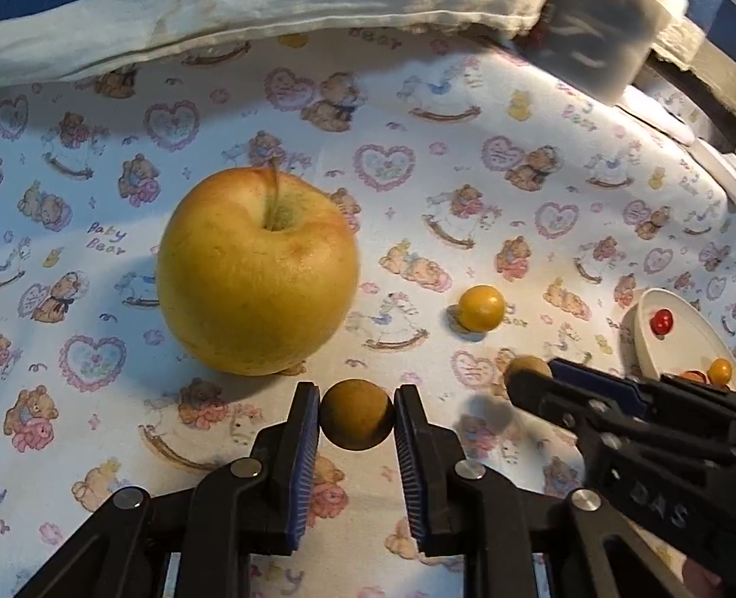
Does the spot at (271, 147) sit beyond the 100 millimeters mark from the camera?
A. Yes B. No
A. Yes

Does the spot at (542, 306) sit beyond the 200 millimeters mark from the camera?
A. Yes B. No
A. Yes

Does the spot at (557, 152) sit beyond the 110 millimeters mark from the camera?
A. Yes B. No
A. Yes

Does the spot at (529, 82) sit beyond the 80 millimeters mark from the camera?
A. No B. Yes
B. Yes

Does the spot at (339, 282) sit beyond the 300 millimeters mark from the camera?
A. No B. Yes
A. No

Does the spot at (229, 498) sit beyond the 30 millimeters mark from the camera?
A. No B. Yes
B. Yes

